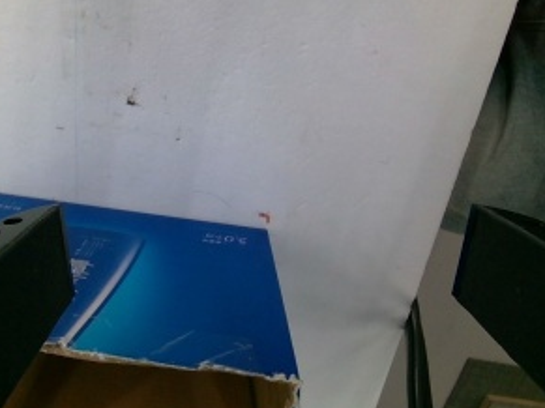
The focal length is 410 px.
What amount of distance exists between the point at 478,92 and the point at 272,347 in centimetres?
24.5

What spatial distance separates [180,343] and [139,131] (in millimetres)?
172

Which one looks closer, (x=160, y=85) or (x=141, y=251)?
(x=141, y=251)

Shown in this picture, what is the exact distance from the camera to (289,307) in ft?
1.195

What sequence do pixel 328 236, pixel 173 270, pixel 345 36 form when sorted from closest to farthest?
pixel 173 270 → pixel 345 36 → pixel 328 236

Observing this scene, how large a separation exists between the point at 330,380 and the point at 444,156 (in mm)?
233

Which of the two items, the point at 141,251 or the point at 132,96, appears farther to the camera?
the point at 132,96

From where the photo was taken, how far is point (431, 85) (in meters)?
0.311

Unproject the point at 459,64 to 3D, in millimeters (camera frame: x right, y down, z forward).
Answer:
(133, -100, 309)

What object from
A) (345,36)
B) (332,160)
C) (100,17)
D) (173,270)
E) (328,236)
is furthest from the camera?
(328,236)

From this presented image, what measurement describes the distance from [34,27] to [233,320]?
237 mm

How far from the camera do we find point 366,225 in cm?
34.5

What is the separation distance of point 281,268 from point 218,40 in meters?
0.188

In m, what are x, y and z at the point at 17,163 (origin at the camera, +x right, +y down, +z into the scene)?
(-0.195, -0.031, 0.292)

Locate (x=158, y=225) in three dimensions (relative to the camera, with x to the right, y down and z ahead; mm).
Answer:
(-86, 16, 299)

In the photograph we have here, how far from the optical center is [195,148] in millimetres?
305

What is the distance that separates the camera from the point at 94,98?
28.3cm

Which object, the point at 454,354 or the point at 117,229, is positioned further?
the point at 454,354

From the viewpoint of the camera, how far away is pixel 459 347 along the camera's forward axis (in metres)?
1.250

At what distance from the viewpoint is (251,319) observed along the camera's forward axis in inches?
8.49

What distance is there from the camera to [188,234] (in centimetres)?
29.6

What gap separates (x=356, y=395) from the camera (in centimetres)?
41.1

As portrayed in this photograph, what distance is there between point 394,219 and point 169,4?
0.777 ft
